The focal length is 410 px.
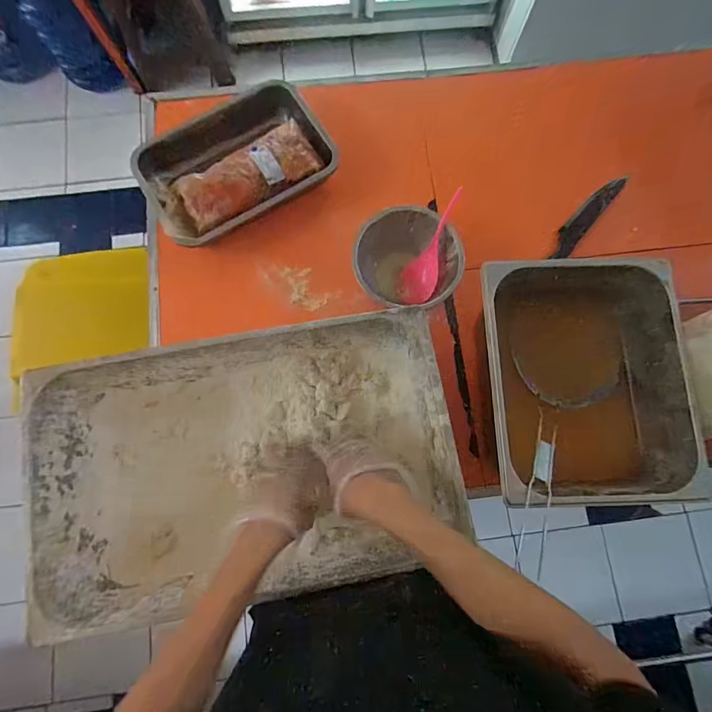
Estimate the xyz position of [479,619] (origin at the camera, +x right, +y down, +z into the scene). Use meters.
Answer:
(0.115, 0.245, 0.385)

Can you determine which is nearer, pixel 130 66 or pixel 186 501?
pixel 186 501

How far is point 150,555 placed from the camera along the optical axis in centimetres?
59.9

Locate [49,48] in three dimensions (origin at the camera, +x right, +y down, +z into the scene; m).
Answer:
(-1.218, -1.223, 1.649)

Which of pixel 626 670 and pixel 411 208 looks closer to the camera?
pixel 626 670

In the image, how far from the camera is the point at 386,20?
163.9 cm

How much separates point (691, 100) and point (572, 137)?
12.94 inches

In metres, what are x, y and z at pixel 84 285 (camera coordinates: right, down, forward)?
(-0.606, -0.158, 0.925)

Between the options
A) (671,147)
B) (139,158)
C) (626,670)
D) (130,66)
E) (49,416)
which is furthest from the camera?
(130,66)

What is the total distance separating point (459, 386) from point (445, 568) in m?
0.32

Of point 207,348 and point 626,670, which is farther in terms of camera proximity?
point 207,348

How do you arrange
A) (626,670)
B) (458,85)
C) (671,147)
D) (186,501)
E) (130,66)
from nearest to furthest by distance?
1. (626,670)
2. (186,501)
3. (458,85)
4. (671,147)
5. (130,66)

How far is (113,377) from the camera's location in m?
0.59

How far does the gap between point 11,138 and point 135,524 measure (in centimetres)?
196.8

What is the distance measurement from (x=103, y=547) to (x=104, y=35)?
6.103 feet

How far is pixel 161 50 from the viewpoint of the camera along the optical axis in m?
1.63

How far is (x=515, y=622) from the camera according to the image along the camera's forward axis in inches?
14.56

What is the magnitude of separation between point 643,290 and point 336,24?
173.4cm

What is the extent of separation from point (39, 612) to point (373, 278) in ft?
2.00

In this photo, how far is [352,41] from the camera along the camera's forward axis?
172.1cm

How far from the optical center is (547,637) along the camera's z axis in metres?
0.35

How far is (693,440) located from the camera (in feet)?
1.73

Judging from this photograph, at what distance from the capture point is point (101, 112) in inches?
71.70
